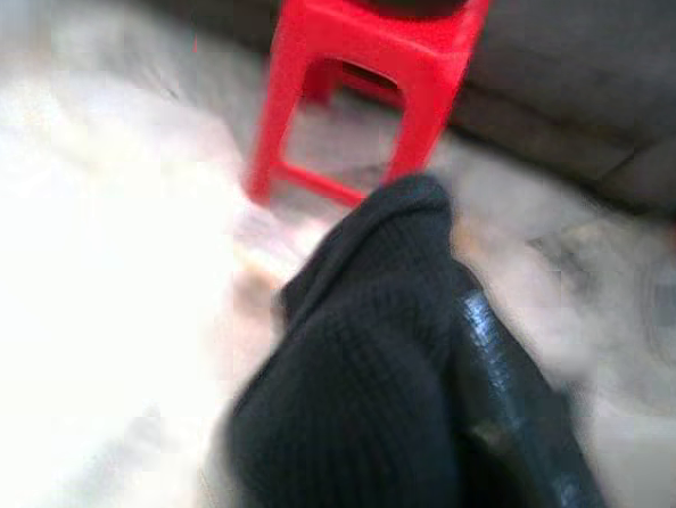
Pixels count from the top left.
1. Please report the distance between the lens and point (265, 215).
In this image, the depth of point (265, 215) is roughly 91.0 cm.
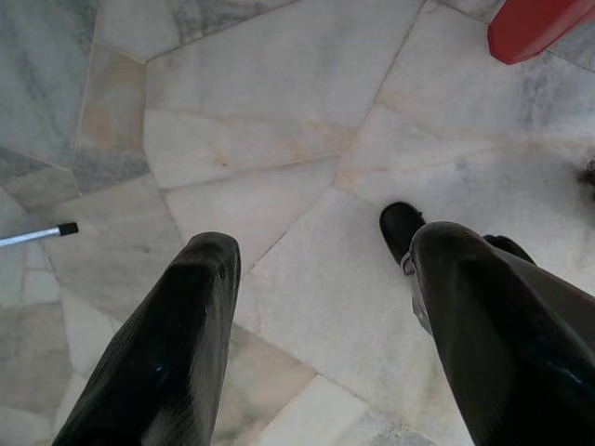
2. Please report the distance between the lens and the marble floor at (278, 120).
In this image, the depth of the marble floor at (278, 120) is roughly 63.7 cm.
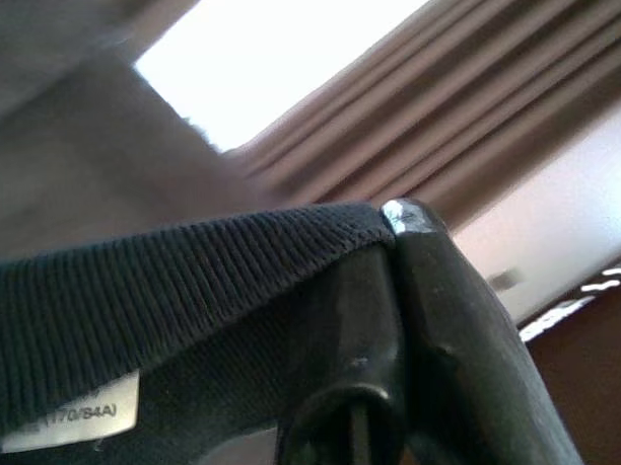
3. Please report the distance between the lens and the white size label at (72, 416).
In this image, the depth of the white size label at (72, 416) is roughly 8.2 cm.
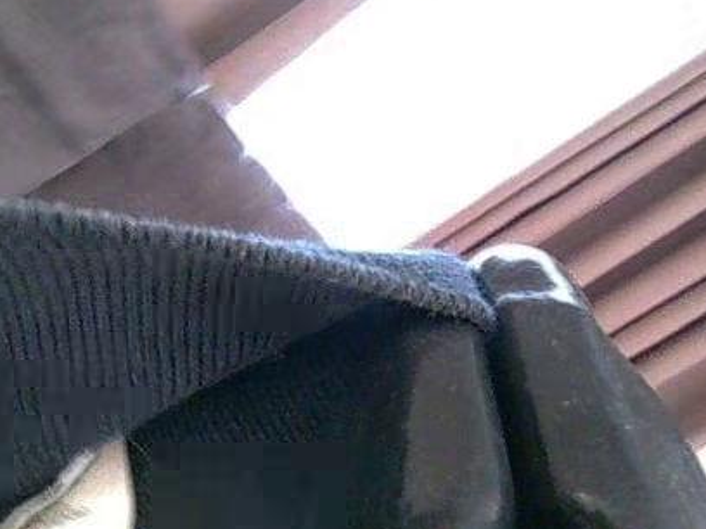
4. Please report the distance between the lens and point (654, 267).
In this image, the depth of point (654, 267) is roughly 113.2 cm.
